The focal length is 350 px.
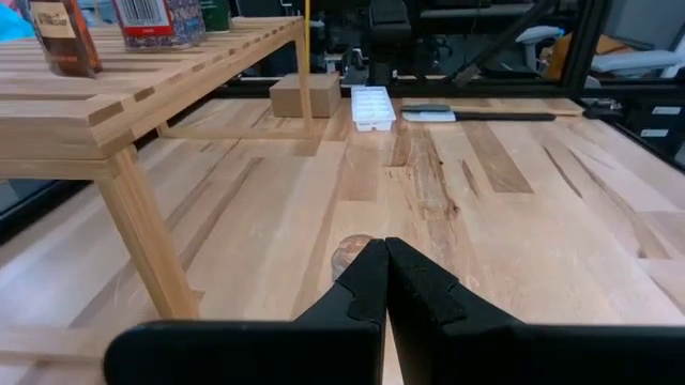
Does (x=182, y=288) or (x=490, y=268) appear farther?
(x=490, y=268)

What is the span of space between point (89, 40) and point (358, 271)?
7.69 inches

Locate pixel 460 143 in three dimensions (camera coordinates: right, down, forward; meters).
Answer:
(0.168, -0.077, 0.502)

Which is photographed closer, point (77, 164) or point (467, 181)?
point (77, 164)

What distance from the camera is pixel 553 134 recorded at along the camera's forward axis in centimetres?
52.2

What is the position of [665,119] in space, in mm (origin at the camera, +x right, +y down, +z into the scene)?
(616, -150, 661)

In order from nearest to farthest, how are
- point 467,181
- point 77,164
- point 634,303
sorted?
point 77,164 → point 634,303 → point 467,181

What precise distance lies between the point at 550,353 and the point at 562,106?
724 millimetres

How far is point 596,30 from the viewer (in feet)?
2.006

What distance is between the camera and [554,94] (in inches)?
26.31

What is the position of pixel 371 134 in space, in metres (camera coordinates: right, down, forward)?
(0.042, -0.099, 0.544)

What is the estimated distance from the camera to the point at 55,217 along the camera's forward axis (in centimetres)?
37.1

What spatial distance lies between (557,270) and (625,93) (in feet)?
1.870

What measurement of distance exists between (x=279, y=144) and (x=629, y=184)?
1.465 feet

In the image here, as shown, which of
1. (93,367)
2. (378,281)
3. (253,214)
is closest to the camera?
(378,281)

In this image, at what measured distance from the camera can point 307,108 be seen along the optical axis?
522 millimetres

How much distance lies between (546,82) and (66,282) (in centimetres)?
81.1

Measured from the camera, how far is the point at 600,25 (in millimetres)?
607

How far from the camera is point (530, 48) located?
163.9cm

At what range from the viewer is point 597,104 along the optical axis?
643 millimetres

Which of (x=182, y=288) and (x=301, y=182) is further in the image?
(x=301, y=182)

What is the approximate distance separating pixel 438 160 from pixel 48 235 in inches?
17.54

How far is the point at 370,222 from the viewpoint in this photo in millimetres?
349
